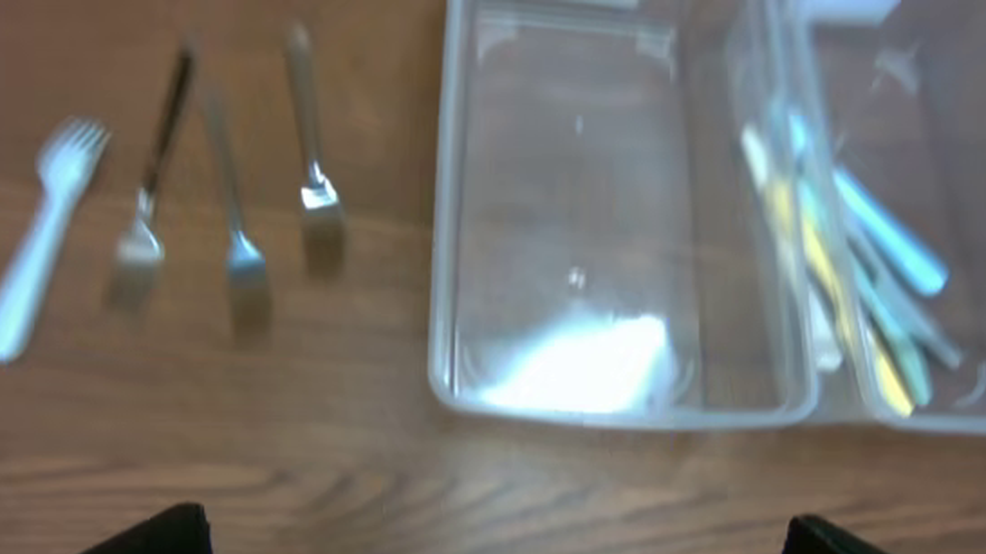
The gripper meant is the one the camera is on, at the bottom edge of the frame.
wrist-cam vertical offset from the gripper axis to the fork located at (73,150) (cm): 1.1 up
sideways offset of the fork located at (73,150) from fingertips (cm): 26.8 to the left
fingertip plane to the fork located at (73,150) (cm): 30.5
